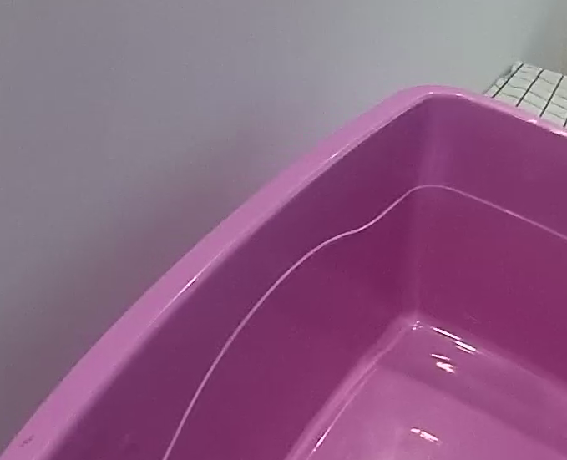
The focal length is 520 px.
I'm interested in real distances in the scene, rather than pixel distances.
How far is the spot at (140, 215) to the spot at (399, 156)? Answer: 149 mm
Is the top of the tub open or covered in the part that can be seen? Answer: It is open, and you can see down inside it.
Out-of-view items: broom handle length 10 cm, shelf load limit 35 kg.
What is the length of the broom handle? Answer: The broom handle is 10 cm long.
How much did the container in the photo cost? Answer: The photo doesn't show what the container cost, so I can't tell.
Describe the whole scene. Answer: A glossy pinkish-purple tub fills much of the view, seen from above and cut off by the edges of the photo. Behind it is a plain grey surface, and a bit of white material with dark grid lines shows at the upper right.
